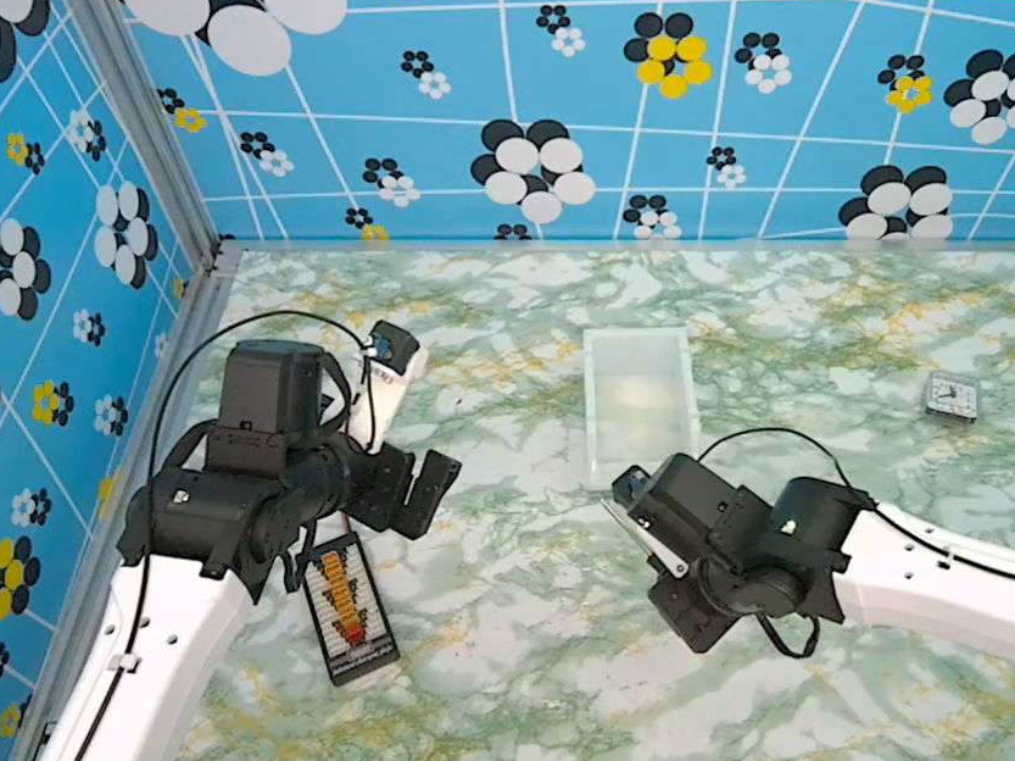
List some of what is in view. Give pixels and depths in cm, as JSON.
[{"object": "small silver square object", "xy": [952, 395], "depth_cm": 104.2}]
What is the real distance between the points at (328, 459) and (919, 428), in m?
0.706
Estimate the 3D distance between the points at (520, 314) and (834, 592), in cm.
67.3
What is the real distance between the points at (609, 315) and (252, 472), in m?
0.652
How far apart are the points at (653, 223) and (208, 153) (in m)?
0.591
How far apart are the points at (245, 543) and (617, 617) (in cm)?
48.8
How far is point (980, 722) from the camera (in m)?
0.836
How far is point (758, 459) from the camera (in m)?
1.020
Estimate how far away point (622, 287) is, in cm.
118.6
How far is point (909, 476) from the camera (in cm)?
100.3
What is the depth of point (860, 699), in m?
0.852
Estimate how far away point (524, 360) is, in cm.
110.9
